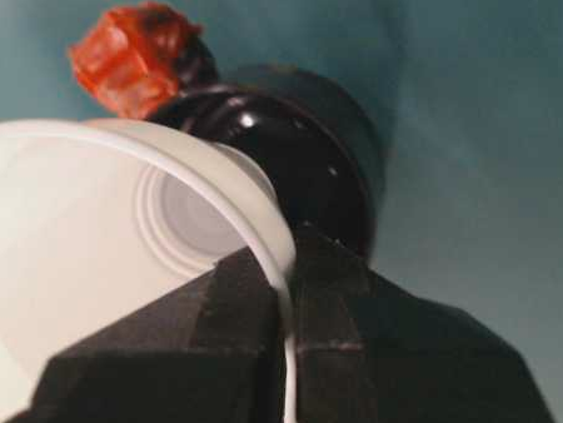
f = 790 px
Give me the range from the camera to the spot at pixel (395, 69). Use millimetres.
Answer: 257
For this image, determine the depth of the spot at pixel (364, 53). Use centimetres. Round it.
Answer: 26
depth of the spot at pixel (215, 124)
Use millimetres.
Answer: 200
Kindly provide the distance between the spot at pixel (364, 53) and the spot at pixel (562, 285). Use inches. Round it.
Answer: 4
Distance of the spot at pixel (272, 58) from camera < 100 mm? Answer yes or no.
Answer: No
